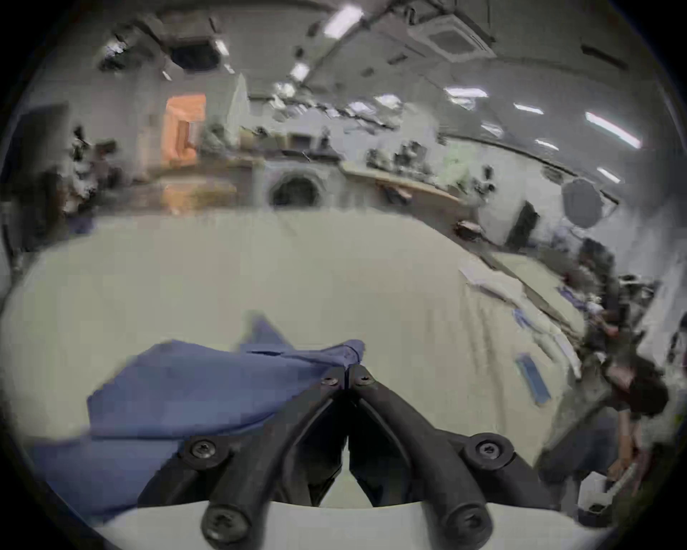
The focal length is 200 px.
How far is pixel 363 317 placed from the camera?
38.8cm

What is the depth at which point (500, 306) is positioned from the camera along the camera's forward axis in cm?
54.0

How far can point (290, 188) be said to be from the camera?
131.6 centimetres

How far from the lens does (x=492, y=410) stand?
250 millimetres

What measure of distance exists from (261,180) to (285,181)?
0.544ft

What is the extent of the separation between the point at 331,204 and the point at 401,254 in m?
1.013

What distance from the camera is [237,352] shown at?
26.1cm

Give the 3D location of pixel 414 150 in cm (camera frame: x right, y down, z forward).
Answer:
(153.9, -271.2, 372.1)

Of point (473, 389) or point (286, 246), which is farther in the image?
point (286, 246)

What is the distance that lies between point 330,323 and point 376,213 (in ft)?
2.769

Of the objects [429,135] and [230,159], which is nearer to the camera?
[230,159]

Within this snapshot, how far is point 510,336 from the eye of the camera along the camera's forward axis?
0.426m

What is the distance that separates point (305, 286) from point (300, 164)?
1104 mm

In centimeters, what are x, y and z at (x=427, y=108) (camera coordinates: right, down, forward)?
(269.8, -543.0, 479.1)

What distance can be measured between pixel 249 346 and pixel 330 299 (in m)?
0.187

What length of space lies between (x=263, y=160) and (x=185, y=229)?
81.9cm

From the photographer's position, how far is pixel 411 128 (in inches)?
206.92

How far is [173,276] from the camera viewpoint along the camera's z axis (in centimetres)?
33.9

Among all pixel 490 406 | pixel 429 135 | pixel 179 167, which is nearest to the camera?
pixel 490 406

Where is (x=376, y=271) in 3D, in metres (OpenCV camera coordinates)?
(0.089, -0.010, 0.542)

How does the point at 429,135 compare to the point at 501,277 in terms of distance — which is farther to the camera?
the point at 429,135

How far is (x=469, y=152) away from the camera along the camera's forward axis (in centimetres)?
374.0

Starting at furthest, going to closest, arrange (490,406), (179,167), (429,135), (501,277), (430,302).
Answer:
(429,135) > (179,167) > (501,277) > (430,302) > (490,406)
